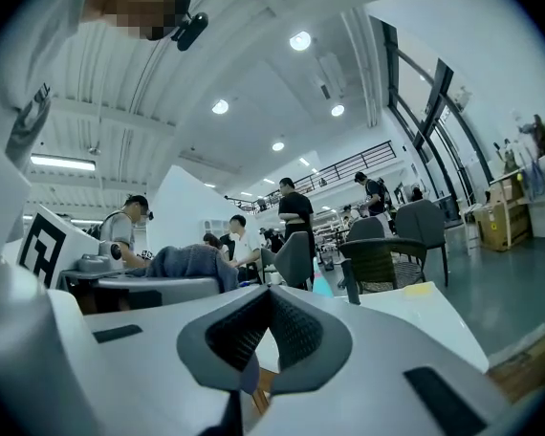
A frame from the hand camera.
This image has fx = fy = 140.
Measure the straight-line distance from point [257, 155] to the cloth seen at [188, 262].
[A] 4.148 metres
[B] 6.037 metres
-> [B] 6.037 metres
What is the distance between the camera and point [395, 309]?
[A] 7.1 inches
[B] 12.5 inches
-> [B] 12.5 inches
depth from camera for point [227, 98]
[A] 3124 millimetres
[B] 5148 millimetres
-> [A] 3124 millimetres
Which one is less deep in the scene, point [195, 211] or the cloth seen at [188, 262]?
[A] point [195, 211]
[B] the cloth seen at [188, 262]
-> [B] the cloth seen at [188, 262]
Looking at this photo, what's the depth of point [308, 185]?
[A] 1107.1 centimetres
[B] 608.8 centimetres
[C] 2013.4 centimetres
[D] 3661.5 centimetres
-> [B] 608.8 centimetres
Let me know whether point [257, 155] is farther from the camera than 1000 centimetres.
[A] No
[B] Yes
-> [A] No
